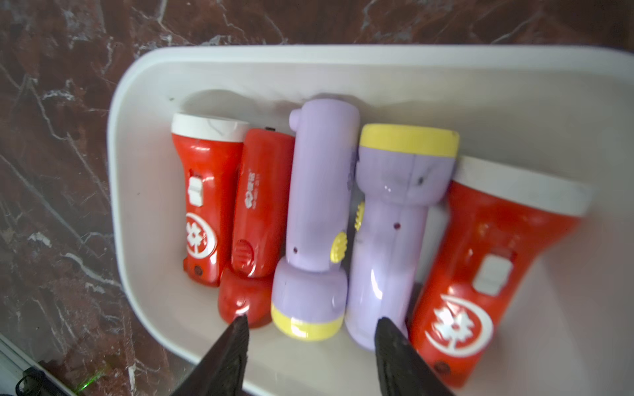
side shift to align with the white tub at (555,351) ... right by 10.6 centimetres
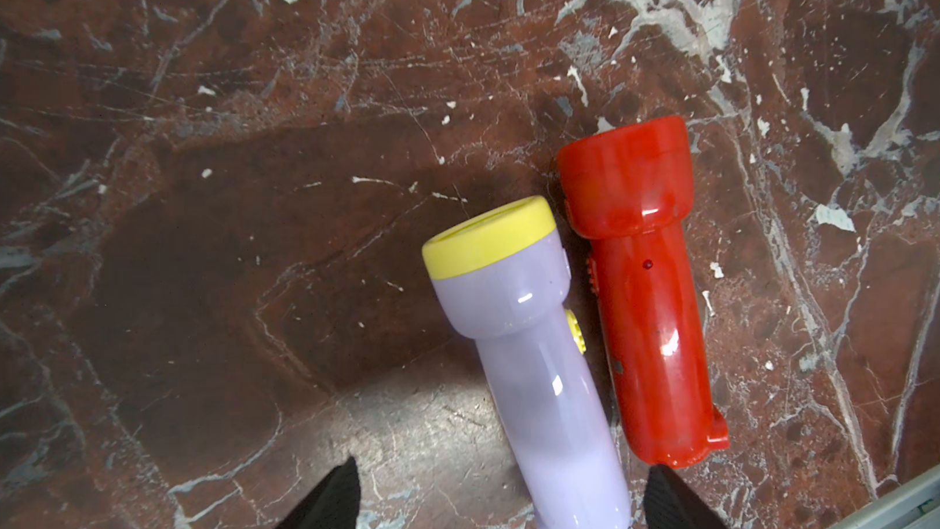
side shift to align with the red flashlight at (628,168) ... right by 4.1 centimetres
